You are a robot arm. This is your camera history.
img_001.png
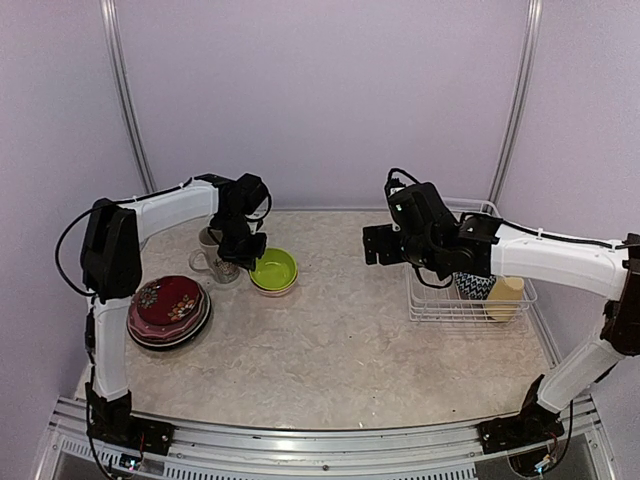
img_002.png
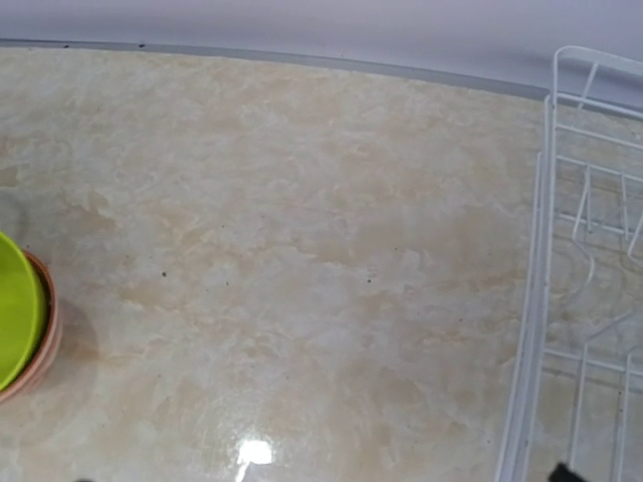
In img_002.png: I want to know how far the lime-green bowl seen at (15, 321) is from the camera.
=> The depth is 12.4 inches.
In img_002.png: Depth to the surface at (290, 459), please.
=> 11.7 inches or so.
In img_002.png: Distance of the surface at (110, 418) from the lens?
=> I'd say 12.4 inches.
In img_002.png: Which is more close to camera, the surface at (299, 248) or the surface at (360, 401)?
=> Should be the surface at (360, 401).
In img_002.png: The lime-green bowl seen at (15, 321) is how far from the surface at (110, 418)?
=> It comes to 3.6 inches.
